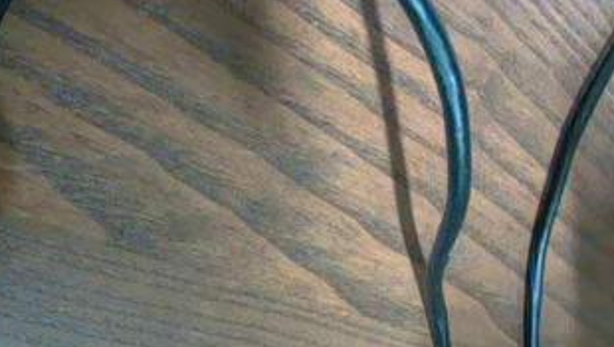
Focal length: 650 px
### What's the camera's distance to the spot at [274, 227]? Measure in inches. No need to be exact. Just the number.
6

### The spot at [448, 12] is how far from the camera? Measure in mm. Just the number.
181

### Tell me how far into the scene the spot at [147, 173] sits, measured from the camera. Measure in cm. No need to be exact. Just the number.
14

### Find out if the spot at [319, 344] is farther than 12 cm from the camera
Yes.

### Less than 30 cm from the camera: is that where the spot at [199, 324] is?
Yes.

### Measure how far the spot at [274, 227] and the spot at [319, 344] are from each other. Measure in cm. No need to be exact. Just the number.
4

